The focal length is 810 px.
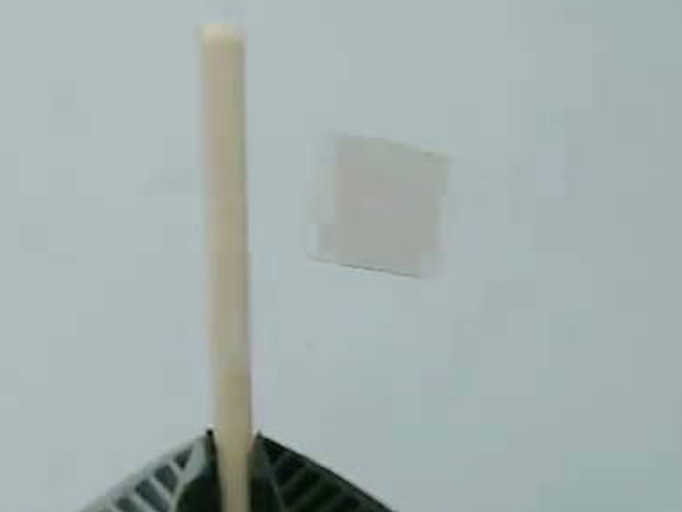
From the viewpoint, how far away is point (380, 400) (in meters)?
0.369

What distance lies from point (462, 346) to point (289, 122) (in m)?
0.131

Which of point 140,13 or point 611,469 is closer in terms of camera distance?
point 140,13

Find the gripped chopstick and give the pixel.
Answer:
(221, 238)

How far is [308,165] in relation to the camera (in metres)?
0.345

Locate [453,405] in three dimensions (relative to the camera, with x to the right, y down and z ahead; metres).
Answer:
(0.053, 0.071, 0.381)

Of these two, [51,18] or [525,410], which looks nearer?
[51,18]

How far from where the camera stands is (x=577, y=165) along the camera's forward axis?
0.383 metres

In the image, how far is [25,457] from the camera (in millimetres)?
321

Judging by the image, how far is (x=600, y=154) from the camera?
0.386m

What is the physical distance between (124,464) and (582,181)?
0.797ft

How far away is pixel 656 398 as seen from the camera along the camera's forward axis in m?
0.415

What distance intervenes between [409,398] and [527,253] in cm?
8.7

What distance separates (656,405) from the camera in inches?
16.35

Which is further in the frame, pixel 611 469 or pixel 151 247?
pixel 611 469

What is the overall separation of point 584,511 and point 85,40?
1.060 feet

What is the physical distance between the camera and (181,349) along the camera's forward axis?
0.336 meters

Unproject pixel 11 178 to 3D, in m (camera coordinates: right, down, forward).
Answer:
(-0.126, -0.030, 0.307)
